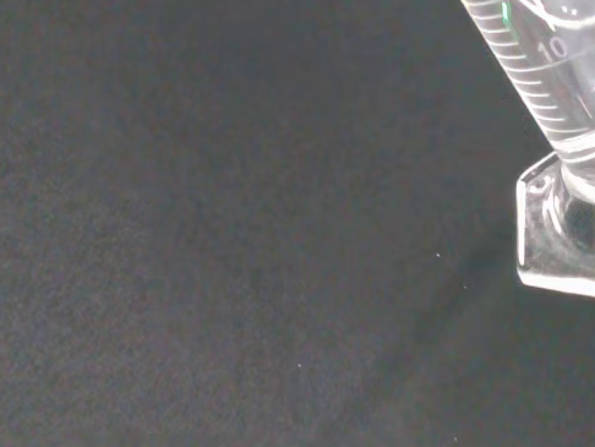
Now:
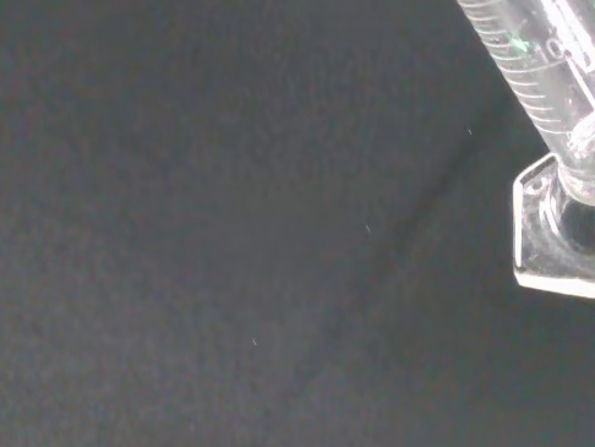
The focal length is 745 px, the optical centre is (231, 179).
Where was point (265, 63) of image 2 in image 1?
[336, 66]
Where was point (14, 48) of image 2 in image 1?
[81, 26]
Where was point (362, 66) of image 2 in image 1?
[444, 81]
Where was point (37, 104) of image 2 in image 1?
[97, 85]
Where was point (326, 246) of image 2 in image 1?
[388, 272]
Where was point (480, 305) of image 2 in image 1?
[566, 366]
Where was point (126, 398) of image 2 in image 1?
[156, 404]
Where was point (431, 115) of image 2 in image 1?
[520, 143]
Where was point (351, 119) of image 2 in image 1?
[427, 136]
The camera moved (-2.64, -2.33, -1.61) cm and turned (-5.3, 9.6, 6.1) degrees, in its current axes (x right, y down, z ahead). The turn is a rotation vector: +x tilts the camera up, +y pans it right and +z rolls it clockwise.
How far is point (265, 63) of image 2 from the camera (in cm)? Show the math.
Match in image 1: (336, 66)
Lens distortion: small
Corrected for the turn = (336, 66) rotated by (5.3, -9.6, -6.1) degrees = (195, -9)
Disparity in y = -9 - 63 = -72 px
Pixels from centre = -9 - 179 = -188 px
Depth = (focal length × move down - pixels from centre × move ahead) / disparity = (745 × (-2.33) - (-188) × (-1.61)) / (-72) = (-1735.85 - 302.68) / (-72) = -2038.53 / (-72) = 28.3 cm
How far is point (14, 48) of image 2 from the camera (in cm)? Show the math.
Match in image 1: (81, 26)
Lens distortion: small
Corrected for the turn = (81, 26) rotated by (5.3, -9.6, -6.1) degrees = (-81, -32)
Disparity in x = -81 - 14 = -95 px
Pixels from centre = -81 - 231 = -312 px
Depth = (focal length × move right - pixels from centre × move ahead) / disparity = (745 × (-2.64) - (-312) × (-1.61)) / (-95) = (-1966.8 - 502.32) / (-95) = -2469.12 / (-95) = 26.0 cm
